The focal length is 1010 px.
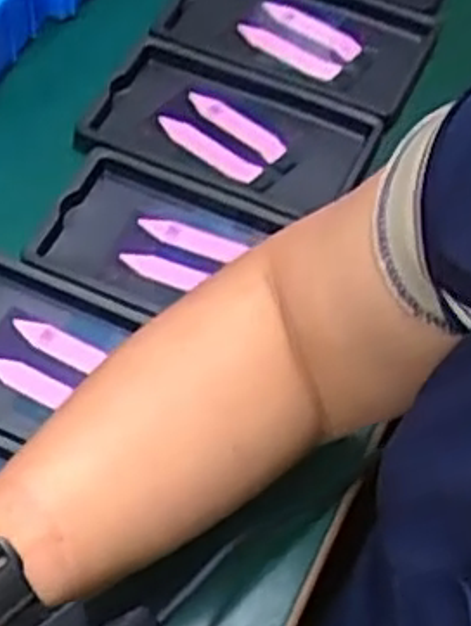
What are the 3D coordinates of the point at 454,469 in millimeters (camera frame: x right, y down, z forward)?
(70, 50, 327)

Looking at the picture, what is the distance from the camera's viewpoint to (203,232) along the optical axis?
0.579 m

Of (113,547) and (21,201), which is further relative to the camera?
(21,201)

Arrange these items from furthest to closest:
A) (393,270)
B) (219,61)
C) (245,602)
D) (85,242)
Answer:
(219,61) > (85,242) > (245,602) > (393,270)

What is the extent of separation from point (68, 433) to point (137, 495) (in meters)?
0.037

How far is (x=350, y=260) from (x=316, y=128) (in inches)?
9.87

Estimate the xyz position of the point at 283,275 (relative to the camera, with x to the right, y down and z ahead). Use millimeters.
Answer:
(18, -14, 405)

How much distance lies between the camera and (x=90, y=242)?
22.41 inches

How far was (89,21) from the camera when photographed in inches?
26.50

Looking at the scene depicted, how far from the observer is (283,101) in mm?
632

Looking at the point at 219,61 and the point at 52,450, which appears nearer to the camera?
the point at 52,450

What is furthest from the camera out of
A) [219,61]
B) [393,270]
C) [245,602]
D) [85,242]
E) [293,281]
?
[219,61]

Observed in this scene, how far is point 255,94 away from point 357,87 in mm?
61

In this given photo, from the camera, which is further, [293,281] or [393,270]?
[293,281]

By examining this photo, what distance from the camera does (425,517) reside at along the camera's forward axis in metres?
0.338

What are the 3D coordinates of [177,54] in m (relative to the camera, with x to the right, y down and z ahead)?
(-0.037, -0.156, 0.648)

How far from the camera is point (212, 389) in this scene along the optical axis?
1.295 ft

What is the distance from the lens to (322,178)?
0.602 meters

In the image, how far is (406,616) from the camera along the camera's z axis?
33.3cm

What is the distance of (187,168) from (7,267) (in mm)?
125

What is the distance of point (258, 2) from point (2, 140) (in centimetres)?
19.9

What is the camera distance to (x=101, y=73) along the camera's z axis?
64.1 centimetres

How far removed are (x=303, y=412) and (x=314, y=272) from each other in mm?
59
